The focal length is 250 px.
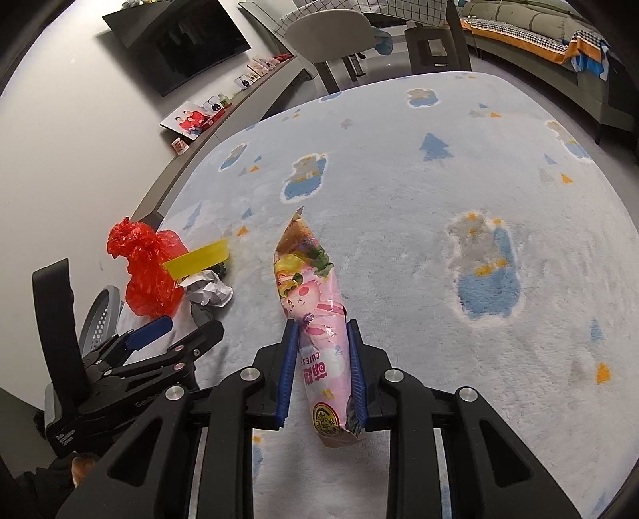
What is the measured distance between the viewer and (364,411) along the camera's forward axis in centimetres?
6.4

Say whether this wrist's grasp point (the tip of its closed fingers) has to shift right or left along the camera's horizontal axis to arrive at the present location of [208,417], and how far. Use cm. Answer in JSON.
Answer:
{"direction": "left", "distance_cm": 3.6}

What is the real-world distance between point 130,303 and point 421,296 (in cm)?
32.7

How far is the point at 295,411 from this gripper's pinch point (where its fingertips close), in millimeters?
58

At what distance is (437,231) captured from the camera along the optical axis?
0.544 feet

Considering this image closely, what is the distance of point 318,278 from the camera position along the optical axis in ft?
0.424

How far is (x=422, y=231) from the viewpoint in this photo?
171mm

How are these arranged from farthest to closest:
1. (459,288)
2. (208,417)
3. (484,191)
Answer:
(484,191)
(459,288)
(208,417)

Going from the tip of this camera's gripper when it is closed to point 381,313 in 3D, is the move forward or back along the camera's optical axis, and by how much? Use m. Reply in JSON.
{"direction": "forward", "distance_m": 0.024}

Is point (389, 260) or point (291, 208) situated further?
point (291, 208)

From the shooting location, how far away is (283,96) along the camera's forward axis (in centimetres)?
194.4

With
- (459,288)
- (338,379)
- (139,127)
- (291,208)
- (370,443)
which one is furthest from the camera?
(139,127)

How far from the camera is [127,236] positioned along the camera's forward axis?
0.217 m

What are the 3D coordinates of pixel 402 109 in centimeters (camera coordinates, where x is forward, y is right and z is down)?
(27.7, 11.5, -23.0)

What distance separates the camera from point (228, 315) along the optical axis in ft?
0.685

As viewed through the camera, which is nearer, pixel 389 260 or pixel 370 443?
pixel 370 443

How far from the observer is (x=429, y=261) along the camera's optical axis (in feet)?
0.515

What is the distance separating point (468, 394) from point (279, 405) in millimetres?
60

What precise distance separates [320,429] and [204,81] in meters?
2.008

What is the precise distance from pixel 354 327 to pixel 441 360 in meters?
0.062

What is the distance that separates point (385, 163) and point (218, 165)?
354mm

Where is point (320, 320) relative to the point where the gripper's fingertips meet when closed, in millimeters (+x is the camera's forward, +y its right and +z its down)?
(-15, -1, -14)

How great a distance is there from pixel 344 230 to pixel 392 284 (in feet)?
0.220

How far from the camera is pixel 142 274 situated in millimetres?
232

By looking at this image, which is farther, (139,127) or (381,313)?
(139,127)

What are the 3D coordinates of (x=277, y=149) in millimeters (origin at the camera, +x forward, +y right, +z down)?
(346, -68, -191)

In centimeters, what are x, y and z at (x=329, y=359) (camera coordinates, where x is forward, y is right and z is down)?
(9.9, 0.3, 3.7)
